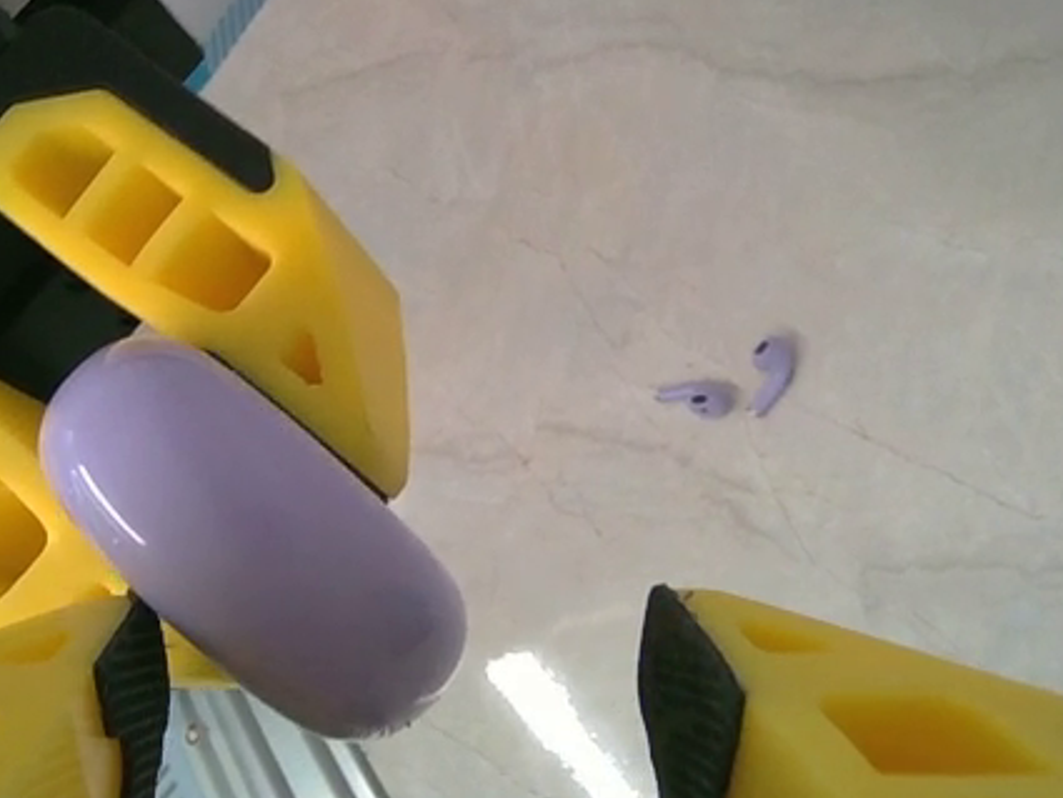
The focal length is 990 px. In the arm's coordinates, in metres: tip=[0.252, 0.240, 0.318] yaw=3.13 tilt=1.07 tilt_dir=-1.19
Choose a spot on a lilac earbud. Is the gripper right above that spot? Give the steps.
Lilac earbud: at (776, 356)
Where the gripper would land: (404, 644)
Error right in the picture ~ -0.031 m (as if seen from straight overhead; perspective puts the point's pixel right of the landing spot)
Error up in the picture ~ 0.142 m
Picture right, in the arm's axes = (cos(yaw), sin(yaw)) = (cos(3.13), sin(3.13)) = (-1.000, 0.012)
Picture up, in the arm's axes = (-sin(yaw), cos(yaw)) = (-0.012, -1.000)
Move = error right * picture right + error up * picture up = -0.031 * (-1.000, 0.012) + 0.142 * (-0.012, -1.000) = (0.029, -0.142) m
Target = tip + move = (0.252, 0.240) + (0.029, -0.142) = (0.281, 0.098) m
Length of the move = sqrt(0.029**2 + (-0.142)**2) = 0.145 m
Lined up (within 0.02 m)? 0.145 >= 0.02, so no
